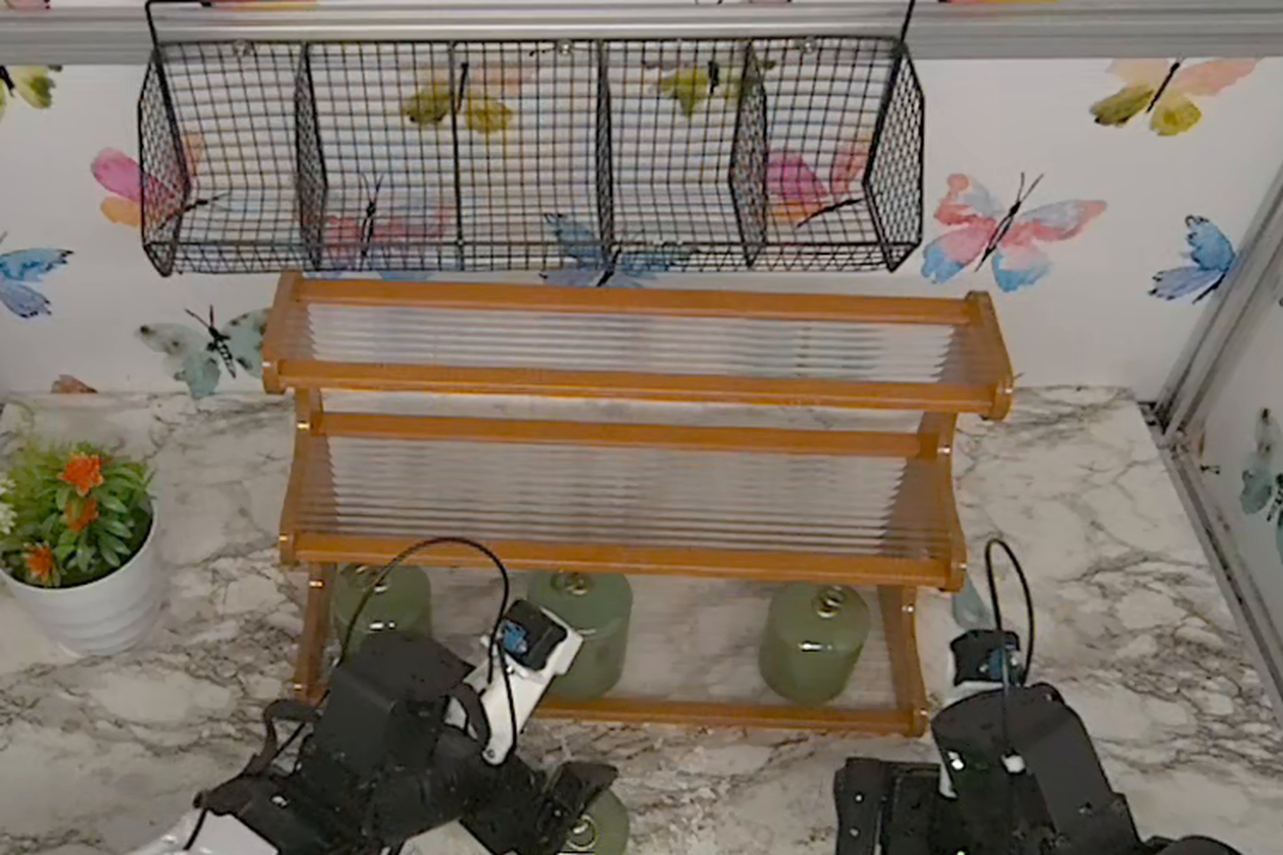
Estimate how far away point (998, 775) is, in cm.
61.1
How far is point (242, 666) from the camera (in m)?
1.060
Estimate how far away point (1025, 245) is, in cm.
113.6
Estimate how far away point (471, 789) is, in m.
0.749
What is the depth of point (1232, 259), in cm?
113.5
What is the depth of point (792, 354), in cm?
122.7
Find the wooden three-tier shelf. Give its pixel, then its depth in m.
(739, 505), 1.165 m
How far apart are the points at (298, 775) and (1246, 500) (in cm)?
94.5
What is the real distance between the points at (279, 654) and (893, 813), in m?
0.533
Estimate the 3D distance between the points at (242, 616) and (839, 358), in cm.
60.1
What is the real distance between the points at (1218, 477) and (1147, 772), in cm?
37.5
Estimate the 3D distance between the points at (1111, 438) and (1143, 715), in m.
0.313
